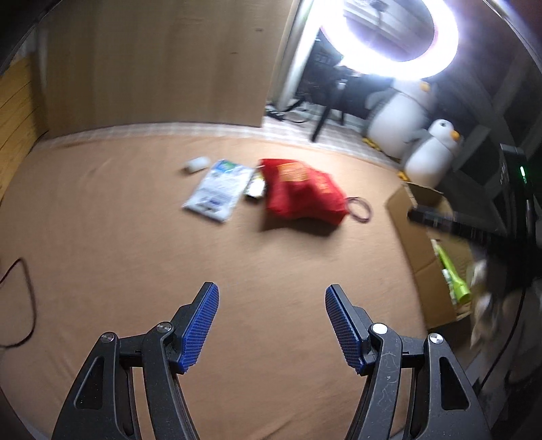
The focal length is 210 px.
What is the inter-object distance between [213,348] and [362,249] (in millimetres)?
239

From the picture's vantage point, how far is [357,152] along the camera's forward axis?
45.5 centimetres

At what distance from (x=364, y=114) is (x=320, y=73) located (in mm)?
216

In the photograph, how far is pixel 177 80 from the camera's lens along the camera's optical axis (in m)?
0.29

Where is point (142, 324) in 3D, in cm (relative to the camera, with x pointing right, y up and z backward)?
(-13.3, -9.6, -16.8)

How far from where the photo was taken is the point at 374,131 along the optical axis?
46.9cm

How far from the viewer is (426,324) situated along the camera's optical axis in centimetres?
24.0

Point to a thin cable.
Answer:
(33, 298)

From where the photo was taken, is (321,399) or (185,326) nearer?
(185,326)

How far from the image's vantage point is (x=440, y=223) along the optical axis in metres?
0.15

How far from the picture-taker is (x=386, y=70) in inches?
11.07

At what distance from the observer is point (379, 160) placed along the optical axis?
465 millimetres

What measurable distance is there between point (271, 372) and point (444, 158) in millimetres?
540

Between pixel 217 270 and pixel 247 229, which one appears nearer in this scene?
pixel 217 270

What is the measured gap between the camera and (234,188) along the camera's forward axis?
281mm

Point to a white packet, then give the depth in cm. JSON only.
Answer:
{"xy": [220, 190], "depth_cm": 27.3}

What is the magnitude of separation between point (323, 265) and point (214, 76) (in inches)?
14.83

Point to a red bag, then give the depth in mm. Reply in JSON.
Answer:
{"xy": [301, 196], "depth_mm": 261}

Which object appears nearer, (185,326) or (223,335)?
(185,326)

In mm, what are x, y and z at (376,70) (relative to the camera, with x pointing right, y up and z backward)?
(215, 331, -295)
